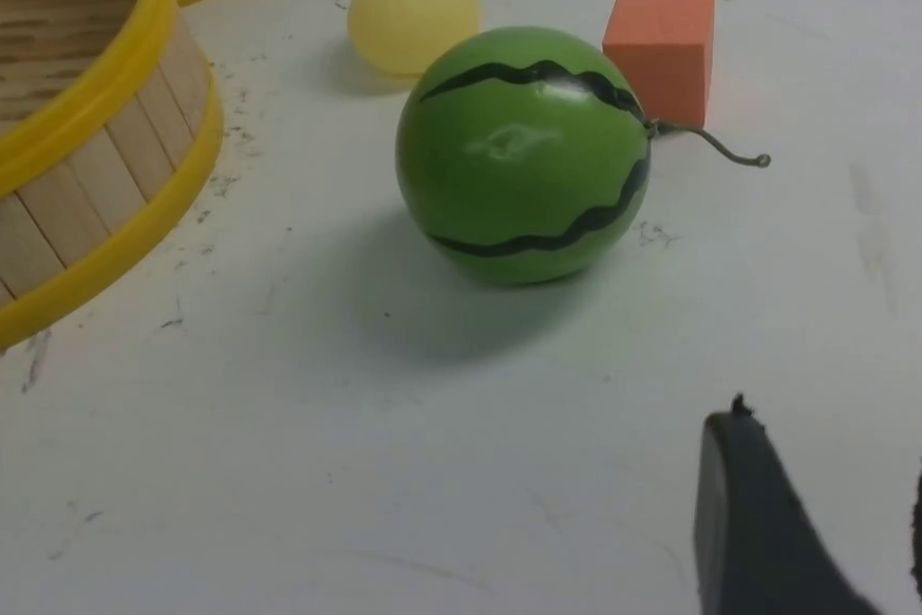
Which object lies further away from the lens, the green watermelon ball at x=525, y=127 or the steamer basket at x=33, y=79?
the steamer basket

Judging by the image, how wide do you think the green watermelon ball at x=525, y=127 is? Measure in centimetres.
7.3cm

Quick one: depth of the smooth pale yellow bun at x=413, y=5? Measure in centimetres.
38.0cm

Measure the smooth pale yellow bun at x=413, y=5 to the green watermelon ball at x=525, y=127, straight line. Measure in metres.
0.145m

